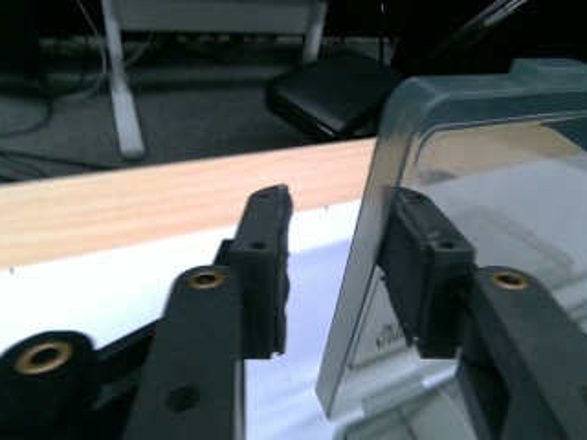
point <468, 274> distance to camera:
76 mm
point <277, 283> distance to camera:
84 mm
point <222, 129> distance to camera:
1489 mm
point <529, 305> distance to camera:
64 mm
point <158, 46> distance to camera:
1851 mm
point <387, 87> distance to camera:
968 mm
